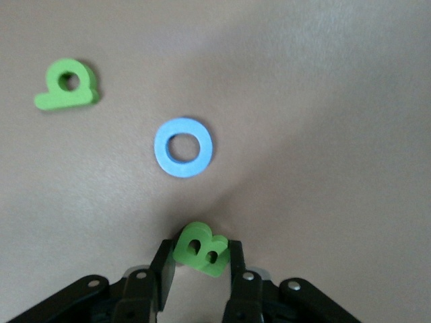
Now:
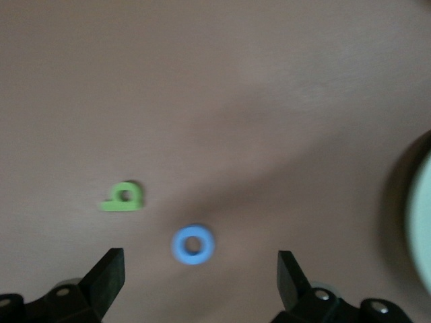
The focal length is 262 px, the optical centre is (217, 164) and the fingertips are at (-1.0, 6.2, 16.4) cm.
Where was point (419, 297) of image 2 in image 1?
out of view
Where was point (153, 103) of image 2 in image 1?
out of view
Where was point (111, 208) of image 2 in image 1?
[50, 104]
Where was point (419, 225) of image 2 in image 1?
out of view
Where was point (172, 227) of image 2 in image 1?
[147, 124]
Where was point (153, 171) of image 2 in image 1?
[108, 36]
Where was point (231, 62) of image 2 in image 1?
out of view
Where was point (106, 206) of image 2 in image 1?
[41, 101]
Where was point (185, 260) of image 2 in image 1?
[171, 170]
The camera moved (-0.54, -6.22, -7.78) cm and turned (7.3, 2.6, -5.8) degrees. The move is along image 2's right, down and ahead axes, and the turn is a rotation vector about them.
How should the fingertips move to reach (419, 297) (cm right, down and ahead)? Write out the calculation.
In image 1: out of view, so can't triangulate
Depth ≈ 23.5 cm
Right of the camera = (x - centre x) × depth / focal length = (419 - 217) × 23.5 / 262 = 18.1 cm
Down from the camera = (y - centre y) × depth / focal length = (297 - 164) × 23.5 / 262 = 11.9 cm
From the fingertips = (right, down, depth) - fingertips = (18.1, 11.9, 23.5) - (-1.0, 6.2, 16.4) = (19.1, 5.7, 7.1) cm
Would the fingertips close on that exact spot? no
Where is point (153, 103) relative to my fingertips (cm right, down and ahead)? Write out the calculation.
In image 1: out of view, so can't triangulate
Depth ≈ 22.3 cm
Right of the camera = (x - centre x) × depth / focal length = (153 - 217) × 22.3 / 262 = -5.4 cm
Down from the camera = (y - centre y) × depth / focal length = (103 - 164) × 22.3 / 262 = -5.2 cm
From the fingertips = (right, down, depth) - fingertips = (-5.4, -5.2, 22.3) - (-1.0, 6.2, 16.4) = (-4.4, -11.4, 5.9) cm
Would the fingertips close on that exact spot? no
